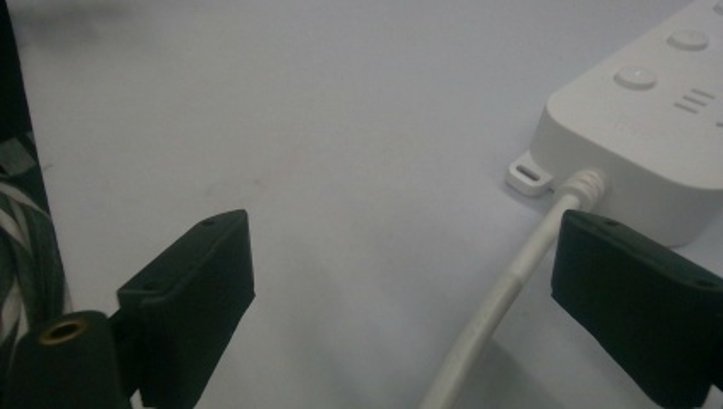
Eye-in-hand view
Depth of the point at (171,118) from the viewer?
21.7 centimeters.
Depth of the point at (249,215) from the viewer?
16.3 centimeters.
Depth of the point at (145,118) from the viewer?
22.0 centimeters.
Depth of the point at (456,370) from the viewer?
9.2 centimeters.
